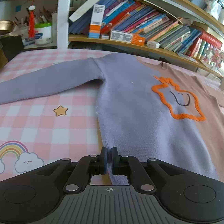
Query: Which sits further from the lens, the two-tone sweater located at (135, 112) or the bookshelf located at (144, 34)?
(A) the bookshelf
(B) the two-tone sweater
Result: A
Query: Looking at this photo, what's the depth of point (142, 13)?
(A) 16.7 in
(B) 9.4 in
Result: A
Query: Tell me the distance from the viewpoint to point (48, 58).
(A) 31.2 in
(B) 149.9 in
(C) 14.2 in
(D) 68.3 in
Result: C
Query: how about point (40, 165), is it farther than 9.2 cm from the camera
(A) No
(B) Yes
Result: B
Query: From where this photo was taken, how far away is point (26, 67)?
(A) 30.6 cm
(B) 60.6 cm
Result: A
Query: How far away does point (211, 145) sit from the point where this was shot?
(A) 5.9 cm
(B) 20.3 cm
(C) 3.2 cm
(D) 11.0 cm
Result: B
